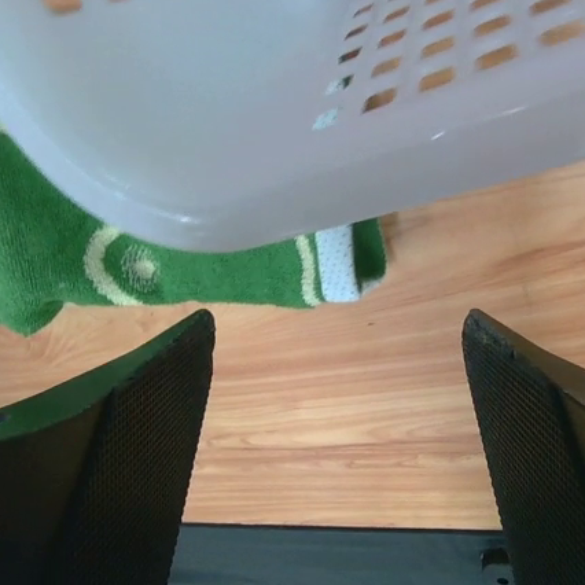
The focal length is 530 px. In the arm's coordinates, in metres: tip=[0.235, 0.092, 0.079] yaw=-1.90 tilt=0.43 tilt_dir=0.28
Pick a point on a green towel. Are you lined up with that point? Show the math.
Green towel: pixel (6, 251)
Where the gripper would land: (383, 223)
Gap right in the image: about -0.153 m
Gap up in the image: about -0.016 m
Image right, in the arm's axes = (cos(yaw), sin(yaw)) = (cos(-1.90), sin(-1.90)) = (-0.323, -0.946)
Image up, in the arm's axes = (-sin(yaw), cos(yaw)) = (0.946, -0.323)
Move = gap right * image right + gap up * image up = -0.153 * (-0.323, -0.946) + (-0.016) * (0.946, -0.323) = (0.034, 0.150) m
Target = tip + move = (0.235, 0.092) + (0.034, 0.150) = (0.269, 0.242) m
Length of the move = sqrt(0.034^2 + 0.150^2) = 0.154 m
Lined up (within 0.02 m)? 0.154 >= 0.02, so no
